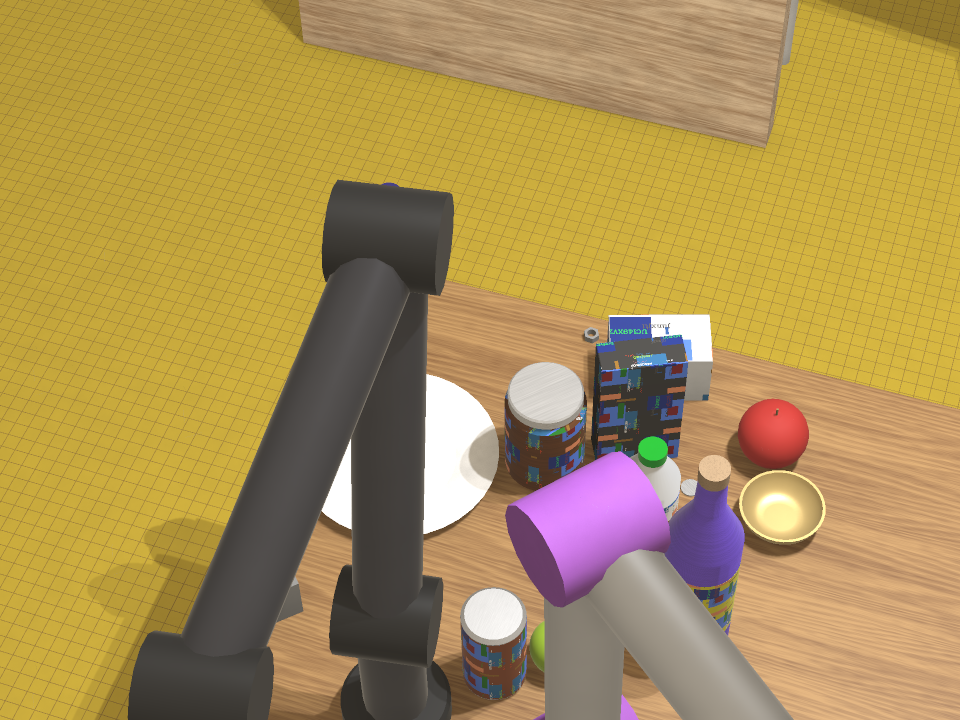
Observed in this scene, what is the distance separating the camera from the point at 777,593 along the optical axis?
6.834 feet

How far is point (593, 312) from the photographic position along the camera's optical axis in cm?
329.4

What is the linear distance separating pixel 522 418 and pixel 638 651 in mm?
594

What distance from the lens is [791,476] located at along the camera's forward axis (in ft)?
7.040

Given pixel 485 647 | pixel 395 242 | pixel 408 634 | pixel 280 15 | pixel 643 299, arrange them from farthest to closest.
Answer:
pixel 280 15
pixel 643 299
pixel 485 647
pixel 408 634
pixel 395 242

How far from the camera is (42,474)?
3110 millimetres

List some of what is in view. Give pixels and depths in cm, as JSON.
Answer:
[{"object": "box", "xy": [638, 394], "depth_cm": 208.6}, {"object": "can", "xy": [494, 643], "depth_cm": 191.6}]

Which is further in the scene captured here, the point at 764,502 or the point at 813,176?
the point at 813,176

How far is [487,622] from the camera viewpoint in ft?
6.324

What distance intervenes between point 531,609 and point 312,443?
608 mm

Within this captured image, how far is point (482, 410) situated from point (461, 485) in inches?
4.00

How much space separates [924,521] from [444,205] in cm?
82.5

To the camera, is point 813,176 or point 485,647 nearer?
point 485,647

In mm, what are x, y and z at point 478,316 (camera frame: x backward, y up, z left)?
(-2320, 52, 2)

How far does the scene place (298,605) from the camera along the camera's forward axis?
6.777 ft

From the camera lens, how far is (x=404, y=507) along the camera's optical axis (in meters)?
1.733

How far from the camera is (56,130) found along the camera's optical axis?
11.726ft

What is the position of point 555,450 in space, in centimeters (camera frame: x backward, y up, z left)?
(-209.8, -9.7, -8.1)
